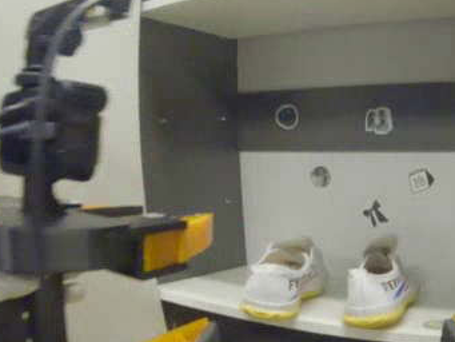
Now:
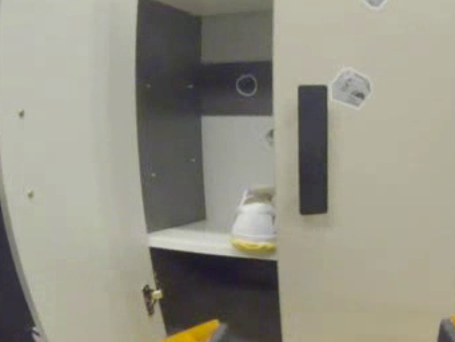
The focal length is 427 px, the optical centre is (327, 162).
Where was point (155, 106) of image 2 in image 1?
[177, 142]
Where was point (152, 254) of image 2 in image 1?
[165, 308]
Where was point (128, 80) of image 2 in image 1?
[132, 114]
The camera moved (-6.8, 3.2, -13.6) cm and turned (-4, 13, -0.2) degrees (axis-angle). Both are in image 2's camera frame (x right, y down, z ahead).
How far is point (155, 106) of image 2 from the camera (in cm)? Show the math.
Same point in image 1: (177, 142)
Lens distortion: too large to triangulate
Depth ≈ 66.6 cm
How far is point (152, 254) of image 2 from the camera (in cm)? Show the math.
Same point in image 1: (165, 308)
Lens distortion: too large to triangulate
Depth ≈ 65.2 cm
